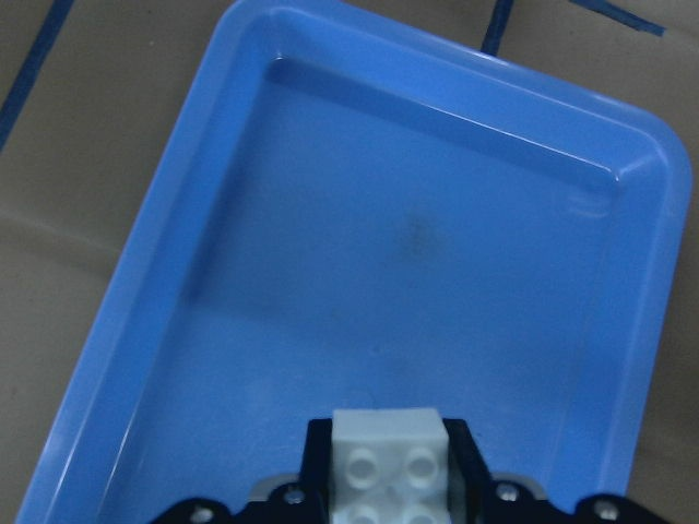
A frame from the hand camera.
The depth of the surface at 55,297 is 0.254 meters.
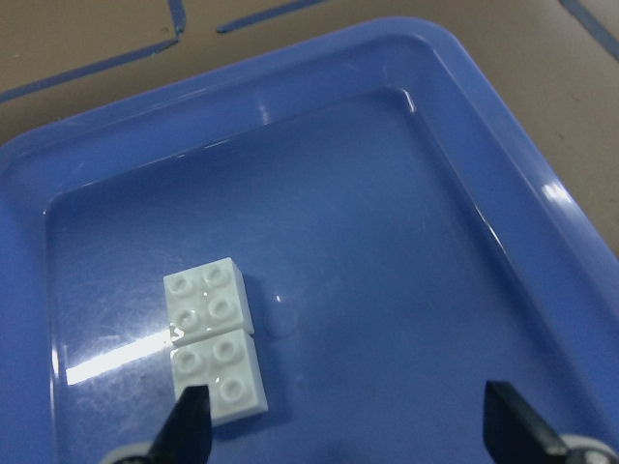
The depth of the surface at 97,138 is 0.242 meters.
